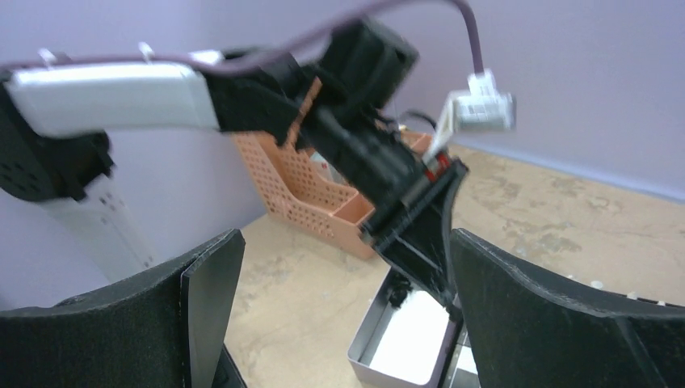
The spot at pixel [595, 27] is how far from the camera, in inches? 22.5 inches.
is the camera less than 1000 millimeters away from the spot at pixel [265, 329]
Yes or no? Yes.
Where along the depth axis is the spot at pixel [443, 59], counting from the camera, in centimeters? 84.5 centimeters.
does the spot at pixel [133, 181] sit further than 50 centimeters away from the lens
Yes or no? Yes.
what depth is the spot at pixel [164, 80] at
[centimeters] 27.9 centimeters.
